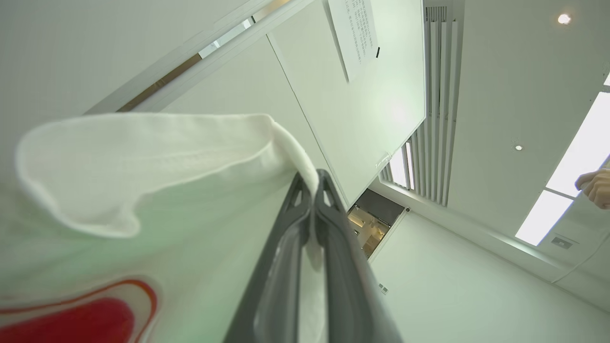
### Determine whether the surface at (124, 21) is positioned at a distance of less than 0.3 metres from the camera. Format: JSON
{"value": false}

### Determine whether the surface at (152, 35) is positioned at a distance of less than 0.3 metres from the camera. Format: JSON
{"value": false}

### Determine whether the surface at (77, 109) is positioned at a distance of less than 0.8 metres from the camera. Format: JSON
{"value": true}

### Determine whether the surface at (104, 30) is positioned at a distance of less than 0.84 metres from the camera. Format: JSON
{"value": true}

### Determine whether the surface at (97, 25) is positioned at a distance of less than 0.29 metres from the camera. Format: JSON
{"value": false}

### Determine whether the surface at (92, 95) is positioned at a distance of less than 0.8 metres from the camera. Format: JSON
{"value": true}

